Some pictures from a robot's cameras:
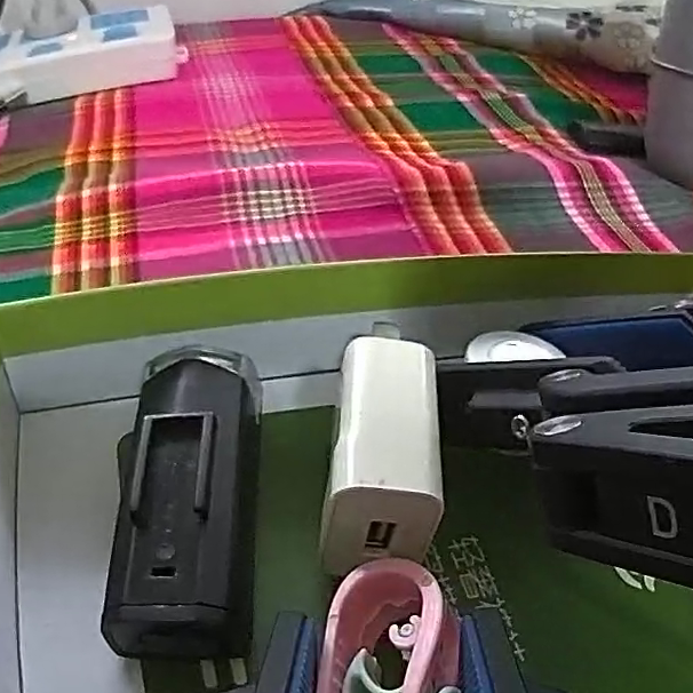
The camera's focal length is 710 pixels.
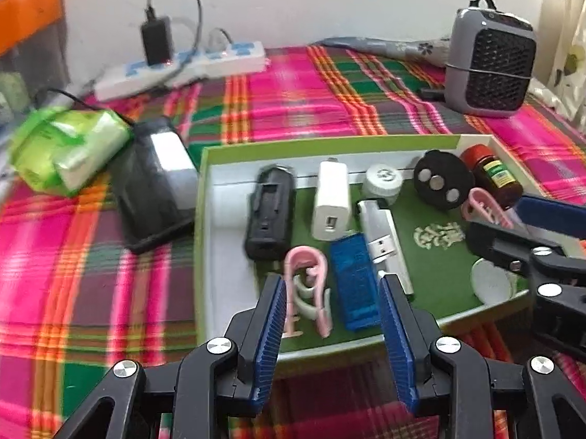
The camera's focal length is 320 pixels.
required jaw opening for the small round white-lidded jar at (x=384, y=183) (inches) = 1
